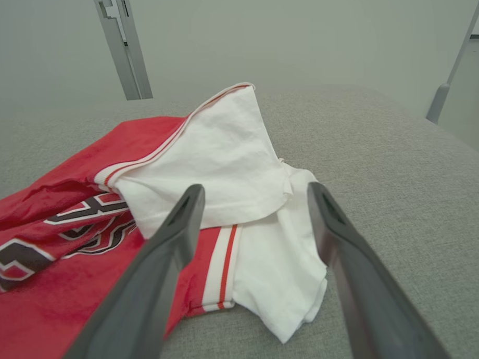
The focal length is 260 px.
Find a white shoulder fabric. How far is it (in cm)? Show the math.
Location: (222, 156)
Edge pixels: (127, 202), (271, 144)
Span in pixels = √((271 − 127)² + (202 − 144)²) = 155 px
Real span ≈ 12.8 cm
Depth = focal length × real span / span in pixels = 260 × 12.8 / 155 = 21.5 cm
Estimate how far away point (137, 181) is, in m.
0.182
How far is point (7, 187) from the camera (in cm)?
25.3
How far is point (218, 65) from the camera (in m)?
0.724
